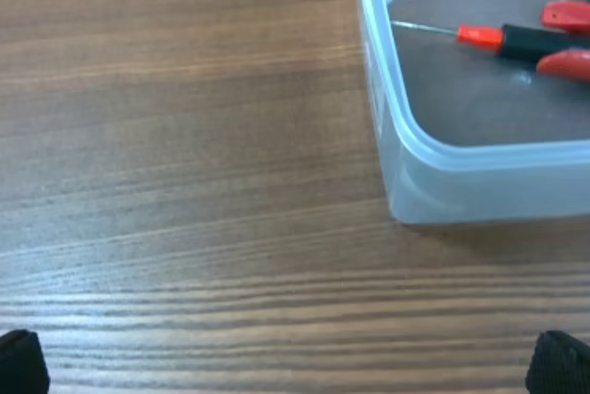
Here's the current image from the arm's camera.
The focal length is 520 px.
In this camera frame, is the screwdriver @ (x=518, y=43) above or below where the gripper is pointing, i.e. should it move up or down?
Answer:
up
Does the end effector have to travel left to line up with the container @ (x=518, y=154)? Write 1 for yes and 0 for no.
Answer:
0
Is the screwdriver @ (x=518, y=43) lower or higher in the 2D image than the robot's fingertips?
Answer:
higher
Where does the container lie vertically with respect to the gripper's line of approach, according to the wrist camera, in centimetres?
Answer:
0.5 cm up
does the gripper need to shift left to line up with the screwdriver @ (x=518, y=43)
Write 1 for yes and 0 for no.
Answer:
0
